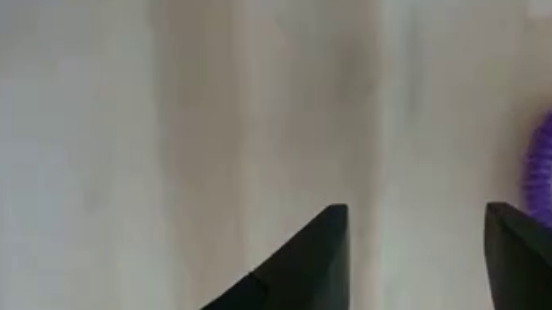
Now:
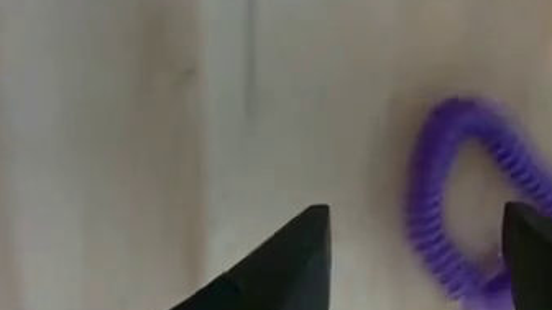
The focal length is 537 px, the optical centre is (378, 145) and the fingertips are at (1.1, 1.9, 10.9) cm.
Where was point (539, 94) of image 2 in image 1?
out of view
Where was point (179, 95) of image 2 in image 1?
[362, 103]
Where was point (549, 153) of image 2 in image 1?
out of view
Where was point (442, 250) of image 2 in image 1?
[549, 222]
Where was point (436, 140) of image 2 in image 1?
[546, 138]
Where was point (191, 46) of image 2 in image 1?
[372, 70]
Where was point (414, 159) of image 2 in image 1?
[529, 152]
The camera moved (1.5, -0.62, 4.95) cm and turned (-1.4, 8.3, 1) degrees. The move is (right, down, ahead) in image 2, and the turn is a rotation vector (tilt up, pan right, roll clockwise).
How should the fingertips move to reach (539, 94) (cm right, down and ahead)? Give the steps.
Match in image 1: out of view, so can't triangulate
Depth by eye ≈ 13.1 cm
Right of the camera = (x - centre x) · depth / focal length = (539 - 378) · 13.1 / 537 = 3.9 cm
Down from the camera = (y - centre y) · depth / focal length = (94 - 145) · 13.1 / 537 = -1.2 cm
Offset = (right, down, depth) - fingertips = (3.9, -1.2, 13.1) - (1.1, 1.9, 10.9) = (2.8, -3.1, 2.2) cm
Between the fingers? no
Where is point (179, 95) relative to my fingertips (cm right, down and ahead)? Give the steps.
Match in image 1: (362, 103)
Lens distortion: small
With the camera's turn undone = (362, 103) rotated by (1.4, -8.3, -1) degrees = (282, 90)
Shift in x = 282 - 179 = 103 px
Pixels from centre = 282 - 378 = -96 px
Depth = (focal length · move right - pixels from centre · move ahead) / shift = (537 · 1.5 - (-96) · 4.95) / 103 = (805.5 - (-475.2)) / 103 = 1280.7 / 103 = 12.4 cm
Right of the camera = (x - centre x) · depth / focal length = (179 - 378) · 12.4 / 537 = -4.6 cm
Down from the camera = (y - centre y) · depth / focal length = (95 - 145) · 12.4 / 537 = -1.2 cm
Offset = (right, down, depth) - fingertips = (-4.6, -1.2, 12.4) - (1.1, 1.9, 10.9) = (-5.7, -3.1, 1.5) cm
Between the fingers? no
